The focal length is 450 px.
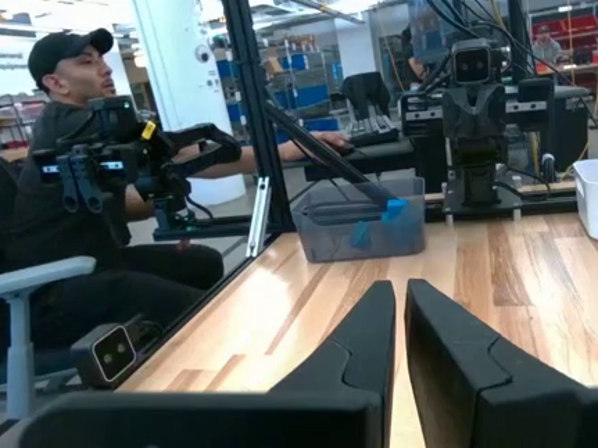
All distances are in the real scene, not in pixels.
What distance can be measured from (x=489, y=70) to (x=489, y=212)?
24.5 centimetres

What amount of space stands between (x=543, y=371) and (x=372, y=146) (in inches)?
47.08

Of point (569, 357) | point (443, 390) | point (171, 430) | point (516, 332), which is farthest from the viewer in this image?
point (516, 332)

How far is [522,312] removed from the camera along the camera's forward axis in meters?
0.434

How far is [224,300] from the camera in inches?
24.27

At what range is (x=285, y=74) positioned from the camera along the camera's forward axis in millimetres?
4139

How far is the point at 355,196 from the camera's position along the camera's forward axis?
0.755m

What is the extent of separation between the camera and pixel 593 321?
1.297 feet

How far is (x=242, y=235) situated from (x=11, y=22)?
13.408ft

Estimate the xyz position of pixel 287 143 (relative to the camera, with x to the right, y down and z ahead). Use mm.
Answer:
(-17, -144, 818)

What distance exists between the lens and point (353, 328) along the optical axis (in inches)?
3.06

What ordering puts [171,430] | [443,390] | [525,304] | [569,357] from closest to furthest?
1. [171,430]
2. [443,390]
3. [569,357]
4. [525,304]

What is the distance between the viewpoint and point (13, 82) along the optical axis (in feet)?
12.407

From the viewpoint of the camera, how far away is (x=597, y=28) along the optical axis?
3.924 metres

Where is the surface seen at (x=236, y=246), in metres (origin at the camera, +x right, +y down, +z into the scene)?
(-0.105, 0.038, 0.806)

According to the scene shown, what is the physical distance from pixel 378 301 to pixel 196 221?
0.838 meters

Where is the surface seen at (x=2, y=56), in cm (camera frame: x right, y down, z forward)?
(-225.0, -128.6, 374.4)

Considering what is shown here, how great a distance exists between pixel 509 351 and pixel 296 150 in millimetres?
762

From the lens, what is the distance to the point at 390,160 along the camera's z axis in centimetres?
115.6

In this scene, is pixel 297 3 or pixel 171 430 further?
pixel 297 3

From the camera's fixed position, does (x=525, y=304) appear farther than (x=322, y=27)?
No

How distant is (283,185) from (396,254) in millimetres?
278

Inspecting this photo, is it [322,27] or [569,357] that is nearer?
[569,357]
